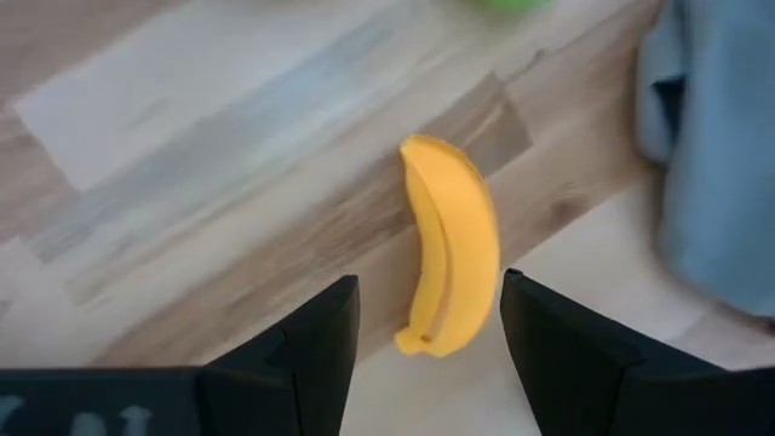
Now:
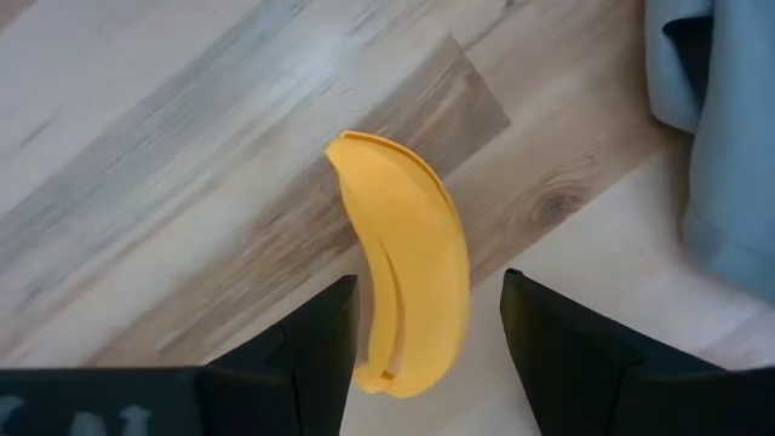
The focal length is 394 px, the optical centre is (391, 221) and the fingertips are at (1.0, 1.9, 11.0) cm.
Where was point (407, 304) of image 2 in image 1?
[456, 273]
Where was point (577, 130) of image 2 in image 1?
[582, 154]
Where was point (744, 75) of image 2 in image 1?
[705, 126]
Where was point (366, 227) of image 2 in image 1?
[428, 210]
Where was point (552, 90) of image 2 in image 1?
[567, 122]
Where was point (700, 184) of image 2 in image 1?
[673, 206]
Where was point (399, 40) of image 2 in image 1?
[455, 71]
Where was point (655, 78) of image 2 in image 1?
[641, 121]
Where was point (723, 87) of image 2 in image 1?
[693, 135]
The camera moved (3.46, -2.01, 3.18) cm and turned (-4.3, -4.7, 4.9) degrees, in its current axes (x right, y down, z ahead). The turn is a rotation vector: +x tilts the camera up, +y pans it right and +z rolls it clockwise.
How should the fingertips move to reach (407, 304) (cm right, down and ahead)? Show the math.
In image 1: (456, 273)
Lens distortion: small
With the camera's turn undone = (456, 273) rotated by (4.3, 4.7, -4.9) degrees = (492, 237)
Parallax in x = 492 - 407 = 85 px
Pixels from centre = 492 - 391 = 101 px
Depth = (focal length * move right - pixels from centre * move ahead) / parallax = (394 * 3.46 - 101 * 3.18) / 85 = (1363.24 - 321.18) / 85 = 1042.06 / 85 = 12.3 cm
Right of the camera = (x - centre x) * depth / focal length = (407 - 391) * 12.3 / 394 = 0.5 cm
Down from the camera = (y - centre y) * depth / focal length = (304 - 221) * 12.3 / 394 = 2.6 cm
Offset = (right, down, depth) - fingertips = (0.5, 2.6, 12.3) - (1.0, 1.9, 11.0) = (-0.5, 0.7, 1.3) cm
Is that point where the fingertips would close? maybe
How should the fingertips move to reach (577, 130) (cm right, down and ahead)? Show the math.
In image 1: (582, 154)
Lens distortion: small
With the camera's turn undone = (582, 154) rotated by (4.3, 4.7, -4.9) degrees = (619, 101)
Parallax in x = 619 - 577 = 42 px
Pixels from centre = 619 - 391 = 228 px
Depth = (focal length * move right - pixels from centre * move ahead) / parallax = (394 * 3.46 - 228 * 3.18) / 42 = (1363.24 - 725.04) / 42 = 638.2 / 42 = 15.2 cm
Right of the camera = (x - centre x) * depth / focal length = (577 - 391) * 15.2 / 394 = 7.2 cm
Down from the camera = (y - centre y) * depth / focal length = (130 - 221) * 15.2 / 394 = -3.5 cm
Offset = (right, down, depth) - fingertips = (7.2, -3.5, 15.2) - (1.0, 1.9, 11.0) = (6.2, -5.4, 4.2) cm
Is that point where the fingertips would close? no
